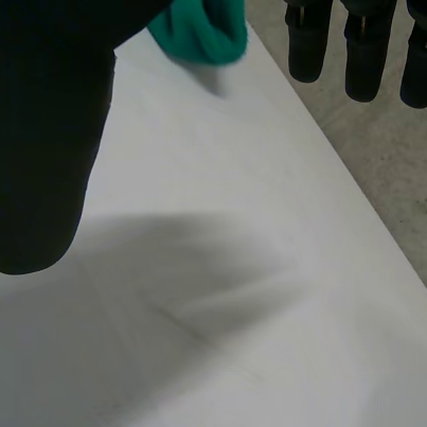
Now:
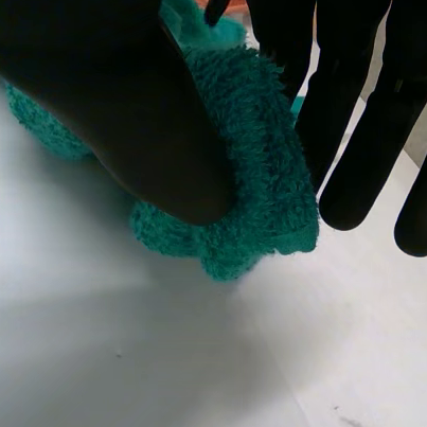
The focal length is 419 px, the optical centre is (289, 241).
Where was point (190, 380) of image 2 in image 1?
out of view
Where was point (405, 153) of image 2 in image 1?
[292, 89]
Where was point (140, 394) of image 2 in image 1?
out of view
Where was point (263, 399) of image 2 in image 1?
[41, 274]
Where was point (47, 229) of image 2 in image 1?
out of view
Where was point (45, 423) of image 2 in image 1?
out of view
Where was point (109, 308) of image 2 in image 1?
out of view
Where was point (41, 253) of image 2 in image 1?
out of view
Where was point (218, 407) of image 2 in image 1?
out of view
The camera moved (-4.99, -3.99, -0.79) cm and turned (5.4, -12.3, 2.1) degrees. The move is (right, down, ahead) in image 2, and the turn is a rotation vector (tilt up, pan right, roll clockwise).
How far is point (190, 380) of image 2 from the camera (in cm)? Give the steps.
Match in image 1: out of view, so can't triangulate
Depth by eye ≈ 17.4 cm
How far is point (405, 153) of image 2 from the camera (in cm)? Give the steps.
Match in image 1: (292, 89)
Lens distortion: small
Without the rotation = (292, 89) rotated by (-5.4, 12.3, -2.1) degrees = (377, 128)
Parallax in x = 377 - 405 = -28 px
Pixels from centre = 377 - 289 = 88 px
Depth = (focal length × move right - pixels from centre × move ahead) / parallax = (419 × (-4.99) - 88 × (-0.79)) / (-28) = (-2090.81 - (-69.52)) / (-28) = -2021.29 / (-28) = 72.2 cm
